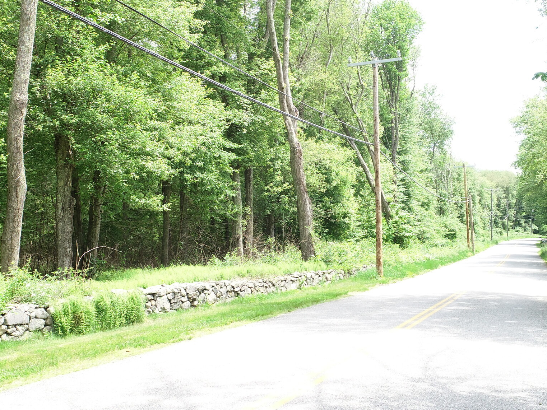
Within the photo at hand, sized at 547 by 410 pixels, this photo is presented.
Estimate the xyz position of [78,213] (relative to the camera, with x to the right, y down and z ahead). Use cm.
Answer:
(-834, 37, 2295)

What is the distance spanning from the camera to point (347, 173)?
32642 millimetres

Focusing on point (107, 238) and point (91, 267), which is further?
point (107, 238)

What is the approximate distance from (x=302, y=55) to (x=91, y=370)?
28.8 metres

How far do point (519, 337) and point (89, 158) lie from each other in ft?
49.5

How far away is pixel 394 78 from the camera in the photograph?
135 feet

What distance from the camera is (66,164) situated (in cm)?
1996

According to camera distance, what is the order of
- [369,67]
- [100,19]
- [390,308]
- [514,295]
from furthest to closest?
[369,67]
[100,19]
[514,295]
[390,308]

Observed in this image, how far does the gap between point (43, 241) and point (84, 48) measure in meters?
12.1

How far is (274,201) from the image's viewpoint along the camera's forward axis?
33483 millimetres

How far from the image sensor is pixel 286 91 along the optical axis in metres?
23.5

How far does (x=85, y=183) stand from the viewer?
2348cm

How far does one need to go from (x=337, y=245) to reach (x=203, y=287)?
12.3 meters

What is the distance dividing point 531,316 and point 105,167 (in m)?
14.2

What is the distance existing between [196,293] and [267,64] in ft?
51.0

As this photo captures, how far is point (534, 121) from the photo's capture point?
96.7 ft

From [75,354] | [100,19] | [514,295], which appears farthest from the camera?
[100,19]

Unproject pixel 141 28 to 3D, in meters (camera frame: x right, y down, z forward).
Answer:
(-5.03, -6.72, 20.85)

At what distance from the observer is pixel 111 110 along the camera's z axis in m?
18.9

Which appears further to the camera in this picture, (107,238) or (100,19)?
(107,238)

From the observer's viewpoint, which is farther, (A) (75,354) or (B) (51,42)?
(B) (51,42)

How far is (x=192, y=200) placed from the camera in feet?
93.8

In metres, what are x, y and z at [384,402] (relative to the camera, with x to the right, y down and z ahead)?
(1.15, 2.07, 5.51)
